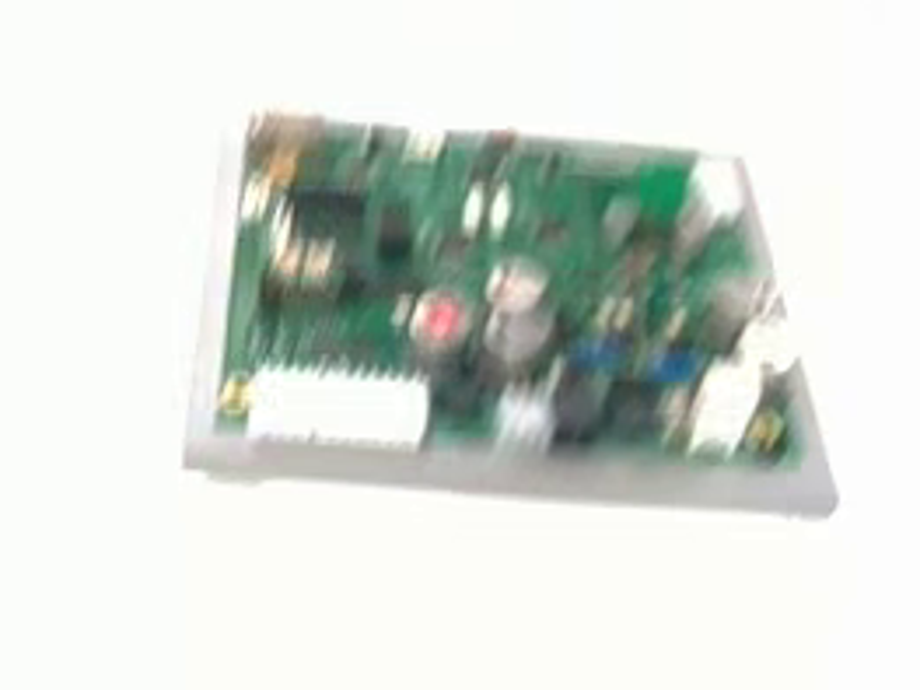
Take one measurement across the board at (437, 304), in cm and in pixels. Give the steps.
True size: about 18.5 cm
Endpoints: (211, 288), (790, 331)
Size in pixels = sqrt((790 - 211)^2 + (331 - 288)^2) = 581 px
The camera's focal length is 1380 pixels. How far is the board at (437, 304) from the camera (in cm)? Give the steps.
Depth = focal length * true size / size in pixels = 1380 * 18.5 / 581 = 43.9 cm
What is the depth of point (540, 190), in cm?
49.1
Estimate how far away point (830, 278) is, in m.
0.699
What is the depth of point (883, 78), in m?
0.815
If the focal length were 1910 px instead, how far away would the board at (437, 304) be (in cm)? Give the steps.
Depth = focal length * true size / size in pixels = 1910 * 18.5 / 581 = 60.8 cm
